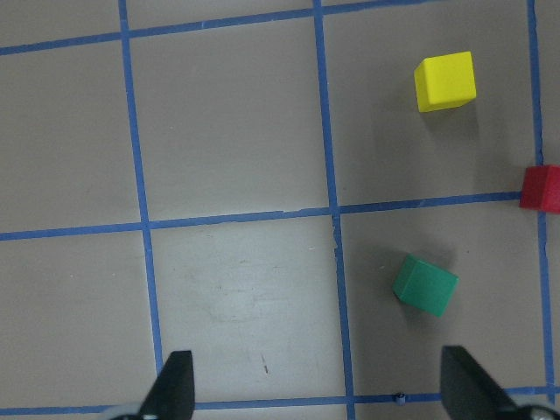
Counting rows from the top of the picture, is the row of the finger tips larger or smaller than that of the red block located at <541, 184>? Larger.
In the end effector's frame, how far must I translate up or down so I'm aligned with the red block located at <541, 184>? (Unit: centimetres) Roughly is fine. 6 cm up.
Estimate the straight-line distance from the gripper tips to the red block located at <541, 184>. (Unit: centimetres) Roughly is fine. 39 cm.
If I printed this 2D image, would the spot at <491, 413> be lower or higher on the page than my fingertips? Lower.
